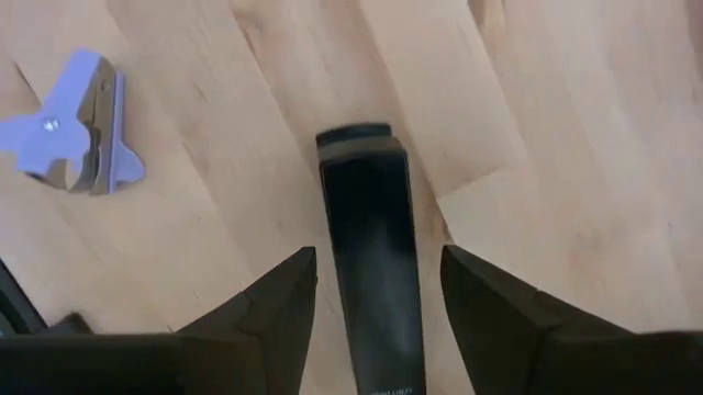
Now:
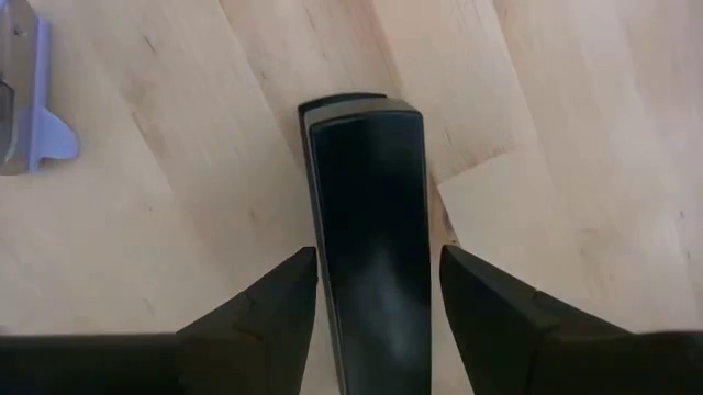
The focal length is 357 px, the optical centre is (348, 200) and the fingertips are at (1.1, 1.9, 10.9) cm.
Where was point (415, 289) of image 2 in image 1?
[408, 287]
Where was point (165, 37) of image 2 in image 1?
[209, 83]
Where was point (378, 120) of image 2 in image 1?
[373, 158]
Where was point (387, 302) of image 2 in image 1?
[384, 298]
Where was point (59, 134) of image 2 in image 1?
[130, 162]
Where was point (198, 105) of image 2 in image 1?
[235, 136]
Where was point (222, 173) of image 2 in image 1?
[255, 190]
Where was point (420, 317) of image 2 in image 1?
[412, 311]
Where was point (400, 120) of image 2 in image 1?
[390, 158]
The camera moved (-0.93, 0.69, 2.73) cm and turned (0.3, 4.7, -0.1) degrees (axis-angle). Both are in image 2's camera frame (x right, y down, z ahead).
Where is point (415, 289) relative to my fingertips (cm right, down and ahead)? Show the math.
Match in image 1: (408, 287)
Lens distortion: small
With the camera's turn undone = (408, 287) rotated by (-0.3, -4.7, 0.1) degrees = (378, 288)
Disparity in x = 378 - 415 = -37 px
Pixels from centre = 378 - 348 = 30 px
Depth = (focal length * move right - pixels from centre * move ahead) / disparity = (357 * (-0.93) - 30 * 2.73) / (-37) = (-332.01 - 81.9) / (-37) = -413.91 / (-37) = 11.2 cm
Right of the camera = (x - centre x) * depth / focal length = (415 - 348) * 11.2 / 357 = 2.1 cm
Down from the camera = (y - centre y) * depth / focal length = (289 - 200) * 11.2 / 357 = 2.8 cm
From the fingertips = (right, down, depth) - fingertips = (2.1, 2.8, 11.2) - (1.1, 1.9, 10.9) = (1.0, 0.9, 0.3) cm
Between the fingers? yes
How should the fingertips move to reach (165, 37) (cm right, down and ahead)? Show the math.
Match in image 1: (209, 83)
Lens distortion: small
With the camera's turn undone = (209, 83) rotated by (-0.3, -4.7, 0.1) degrees = (175, 81)
Disparity in y = 81 - 37 = 44 px
Pixels from centre = 81 - 200 = -119 px
Depth = (focal length * move down - pixels from centre * move ahead) / disparity = (357 * 0.69 - (-119) * 2.73) / 44 = (246.33 - (-324.87)) / 44 = 571.2 / 44 = 13.0 cm
Right of the camera: about -6.8 cm
Down from the camera: about -6.0 cm
From the fingertips = (right, down, depth) - fingertips = (-6.8, -6.0, 13.0) - (1.1, 1.9, 10.9) = (-7.9, -7.9, 2.1) cm
Between the fingers? no
